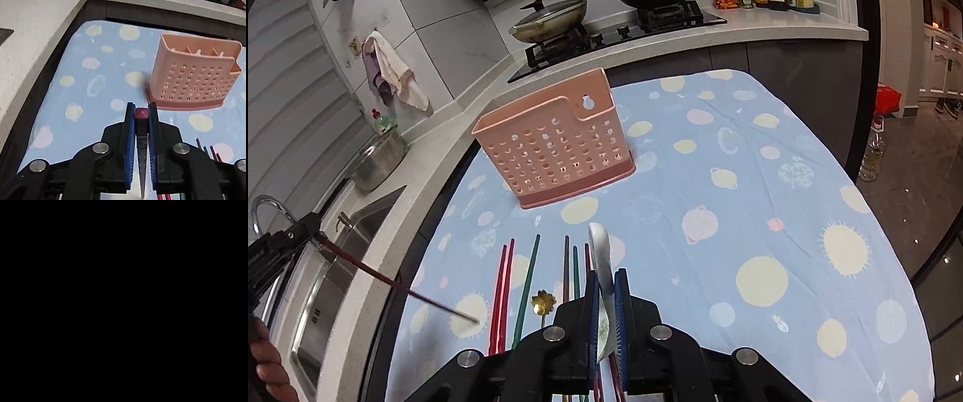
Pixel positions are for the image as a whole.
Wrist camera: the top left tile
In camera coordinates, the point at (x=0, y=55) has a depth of 38.2 centimeters.
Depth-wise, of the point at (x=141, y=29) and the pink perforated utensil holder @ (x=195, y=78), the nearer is the pink perforated utensil holder @ (x=195, y=78).
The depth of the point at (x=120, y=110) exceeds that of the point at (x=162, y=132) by 31.5 centimeters.
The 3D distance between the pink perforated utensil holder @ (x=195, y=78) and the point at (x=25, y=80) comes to 31.8 centimeters.
